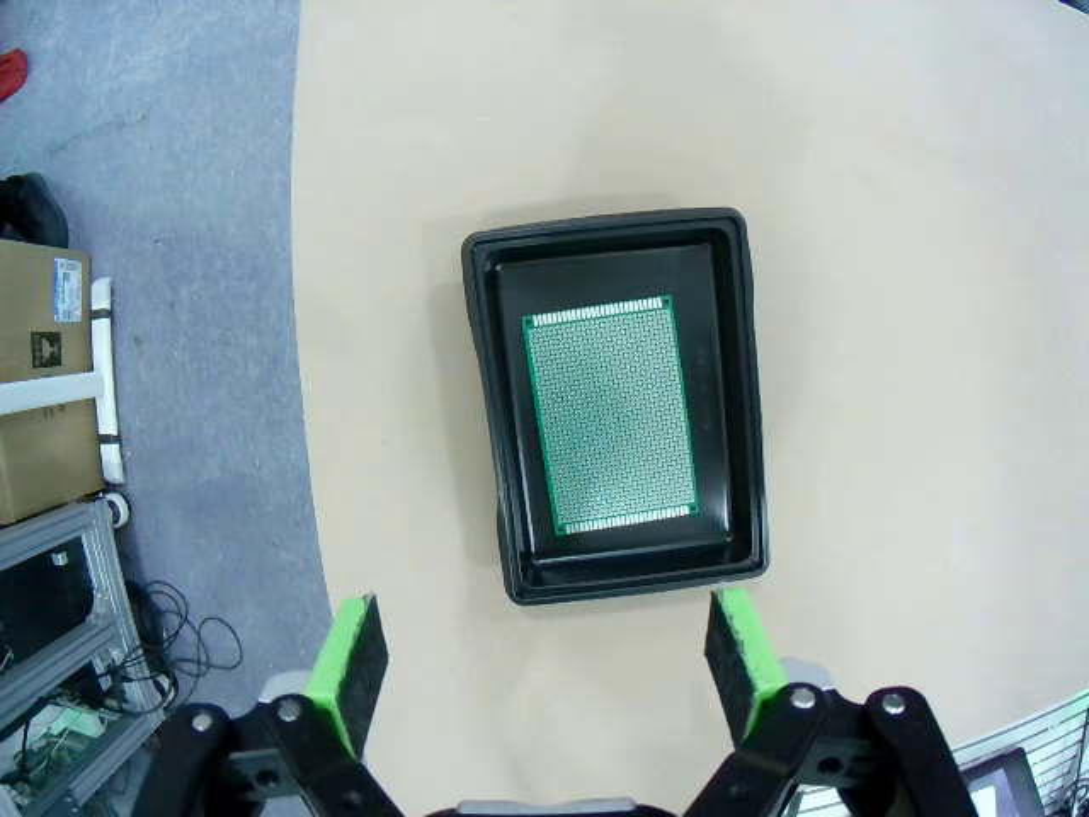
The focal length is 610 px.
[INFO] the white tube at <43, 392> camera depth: 96.1 centimetres
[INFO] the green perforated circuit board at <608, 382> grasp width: 7.9 centimetres
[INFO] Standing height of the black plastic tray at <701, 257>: 3.4 centimetres
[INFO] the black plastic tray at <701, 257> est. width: 13.4 centimetres
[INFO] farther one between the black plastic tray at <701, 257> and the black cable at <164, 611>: the black cable
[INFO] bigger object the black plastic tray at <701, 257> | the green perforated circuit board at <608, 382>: the black plastic tray
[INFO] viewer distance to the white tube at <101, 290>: 112.9 centimetres
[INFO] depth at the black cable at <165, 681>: 125.9 centimetres
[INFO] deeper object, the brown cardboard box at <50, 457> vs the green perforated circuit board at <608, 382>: the brown cardboard box
